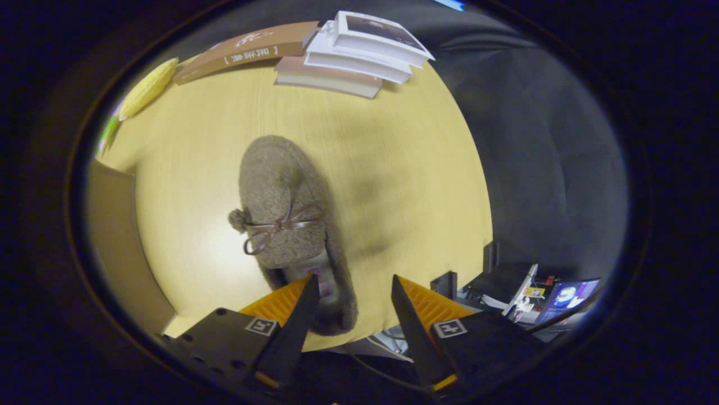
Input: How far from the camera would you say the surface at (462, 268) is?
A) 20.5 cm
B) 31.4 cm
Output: B)
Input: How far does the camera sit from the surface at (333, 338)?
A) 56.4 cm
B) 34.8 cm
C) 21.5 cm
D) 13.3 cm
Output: C)
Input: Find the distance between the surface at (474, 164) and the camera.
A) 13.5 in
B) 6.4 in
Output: A)
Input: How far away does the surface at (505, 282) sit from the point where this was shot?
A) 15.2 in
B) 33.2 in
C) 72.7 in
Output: B)
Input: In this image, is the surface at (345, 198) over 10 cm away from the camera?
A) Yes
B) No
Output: A)
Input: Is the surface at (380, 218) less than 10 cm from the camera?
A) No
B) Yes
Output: A)
